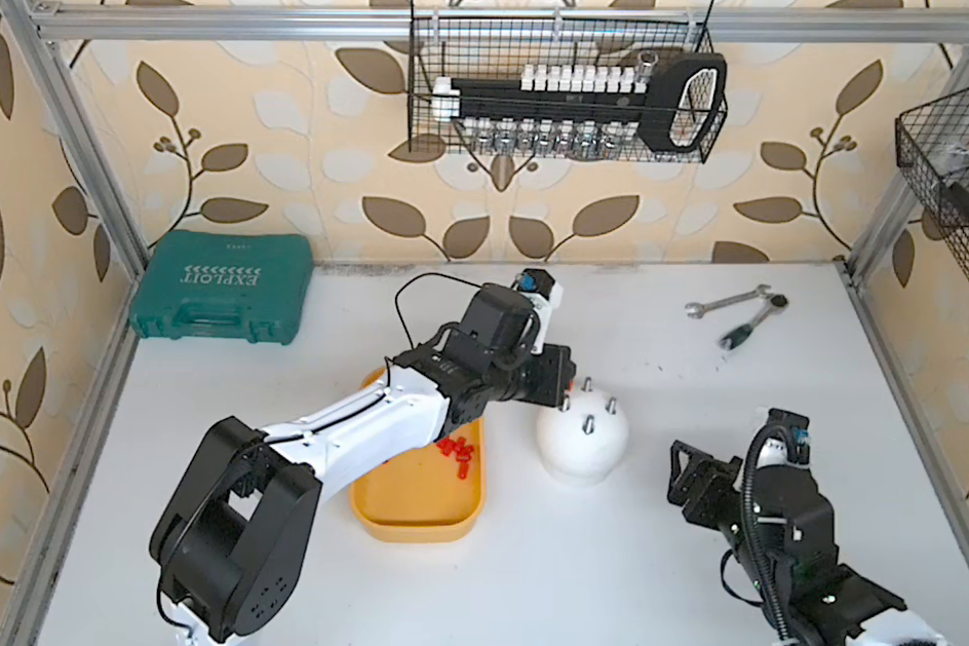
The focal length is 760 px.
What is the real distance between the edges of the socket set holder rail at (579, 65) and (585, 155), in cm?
10.8
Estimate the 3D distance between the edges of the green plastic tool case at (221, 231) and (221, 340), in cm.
20.1
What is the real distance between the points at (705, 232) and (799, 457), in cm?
58.1
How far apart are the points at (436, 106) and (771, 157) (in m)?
0.557
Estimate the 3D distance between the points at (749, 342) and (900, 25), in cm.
45.3
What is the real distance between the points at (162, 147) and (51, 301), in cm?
26.9
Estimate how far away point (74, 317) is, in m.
1.078
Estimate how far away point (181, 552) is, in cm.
52.3
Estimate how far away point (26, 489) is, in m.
0.970
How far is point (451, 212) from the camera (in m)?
1.190
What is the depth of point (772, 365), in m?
1.116
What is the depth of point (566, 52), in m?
0.951
